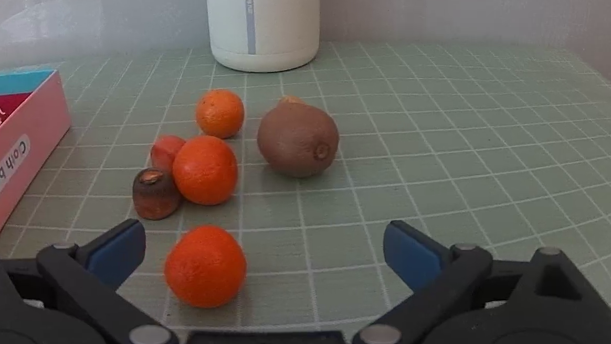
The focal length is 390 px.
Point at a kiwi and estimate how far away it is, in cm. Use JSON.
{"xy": [298, 143], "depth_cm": 23.7}
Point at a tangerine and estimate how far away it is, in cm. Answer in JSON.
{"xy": [205, 266], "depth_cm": 15.8}
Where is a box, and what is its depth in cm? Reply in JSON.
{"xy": [13, 164], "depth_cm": 23.2}
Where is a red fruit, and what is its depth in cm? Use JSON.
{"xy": [167, 150], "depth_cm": 24.4}
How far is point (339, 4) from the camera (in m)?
0.498
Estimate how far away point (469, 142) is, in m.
0.287
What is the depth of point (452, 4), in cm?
49.4
